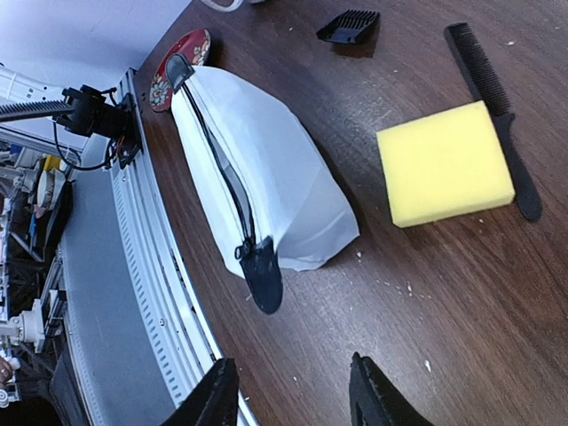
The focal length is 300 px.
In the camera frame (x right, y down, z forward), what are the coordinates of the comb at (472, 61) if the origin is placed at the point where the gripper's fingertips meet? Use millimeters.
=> (154, -181, 108)
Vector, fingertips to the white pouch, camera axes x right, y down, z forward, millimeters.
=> (-8, -56, 70)
